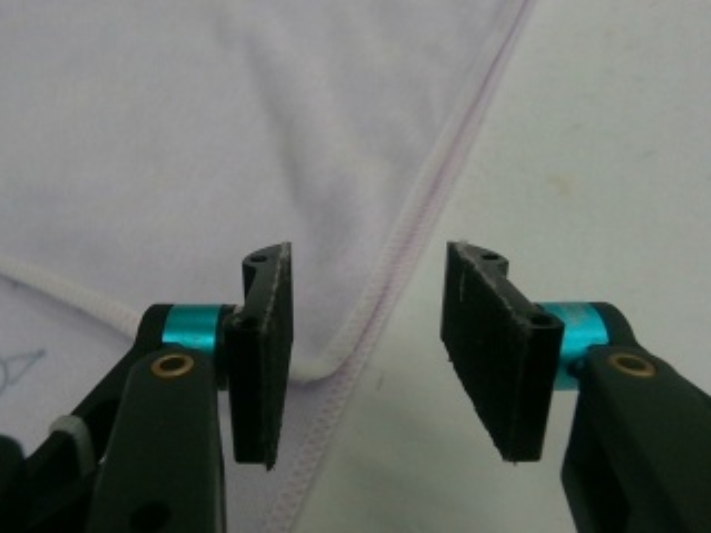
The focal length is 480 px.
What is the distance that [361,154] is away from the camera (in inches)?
7.43

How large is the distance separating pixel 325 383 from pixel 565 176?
0.375ft

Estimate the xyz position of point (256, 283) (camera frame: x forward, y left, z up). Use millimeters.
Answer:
(86, 18, -3)

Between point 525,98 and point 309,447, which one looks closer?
point 309,447

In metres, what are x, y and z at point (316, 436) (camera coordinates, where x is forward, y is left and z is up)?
(0.127, 0.010, -0.045)

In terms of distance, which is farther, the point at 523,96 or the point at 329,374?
the point at 523,96

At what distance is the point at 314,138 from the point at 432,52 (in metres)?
0.078

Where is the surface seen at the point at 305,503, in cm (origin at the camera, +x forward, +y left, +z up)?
(11.8, 1.2, -5.8)

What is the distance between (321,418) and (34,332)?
9.8cm

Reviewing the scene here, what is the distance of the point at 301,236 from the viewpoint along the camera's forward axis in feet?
0.546

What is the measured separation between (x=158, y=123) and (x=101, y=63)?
67mm

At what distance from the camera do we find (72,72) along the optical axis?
234 millimetres

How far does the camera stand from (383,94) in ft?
0.691

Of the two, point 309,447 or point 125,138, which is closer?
point 309,447

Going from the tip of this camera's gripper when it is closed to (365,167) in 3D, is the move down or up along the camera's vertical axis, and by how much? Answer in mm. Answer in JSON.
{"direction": "up", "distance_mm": 44}

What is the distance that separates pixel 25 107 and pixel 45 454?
0.223 m

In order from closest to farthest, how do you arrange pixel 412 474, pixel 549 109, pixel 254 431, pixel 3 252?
1. pixel 254 431
2. pixel 412 474
3. pixel 3 252
4. pixel 549 109

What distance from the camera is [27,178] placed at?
0.189m

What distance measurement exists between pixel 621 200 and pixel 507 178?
0.038 meters

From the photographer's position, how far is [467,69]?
0.716ft

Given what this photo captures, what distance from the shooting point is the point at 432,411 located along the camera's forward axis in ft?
0.427

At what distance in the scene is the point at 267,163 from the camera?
0.617 ft

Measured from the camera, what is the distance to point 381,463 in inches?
4.84

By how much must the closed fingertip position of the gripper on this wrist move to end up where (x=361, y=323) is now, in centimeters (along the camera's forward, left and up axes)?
(3.3, -0.1, -1.1)

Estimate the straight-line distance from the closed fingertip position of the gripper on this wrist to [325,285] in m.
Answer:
0.043

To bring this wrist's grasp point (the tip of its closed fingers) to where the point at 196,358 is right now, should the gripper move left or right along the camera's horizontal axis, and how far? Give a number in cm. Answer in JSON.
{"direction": "left", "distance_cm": 2.3}

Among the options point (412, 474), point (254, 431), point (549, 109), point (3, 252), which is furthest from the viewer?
point (549, 109)
